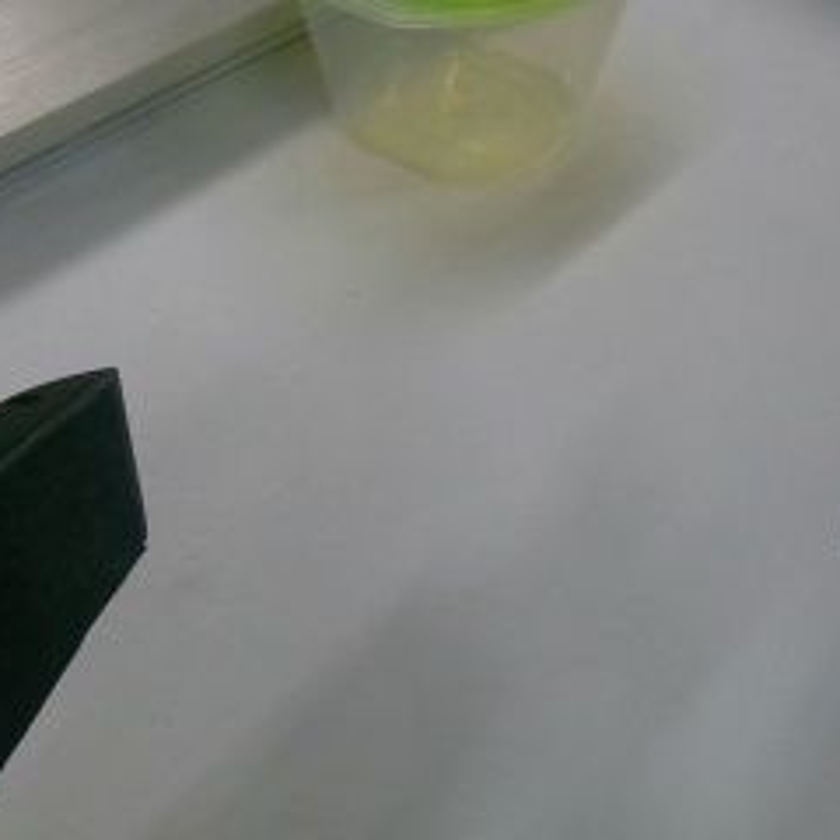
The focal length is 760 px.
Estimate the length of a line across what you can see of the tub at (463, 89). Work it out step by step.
Real size ≈ 8.3 cm
Edge pixels: (327, 92), (593, 92)
Apparent size = 593 − 327 = 266 px
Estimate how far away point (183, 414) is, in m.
0.17
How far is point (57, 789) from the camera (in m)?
0.13
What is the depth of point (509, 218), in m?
0.21
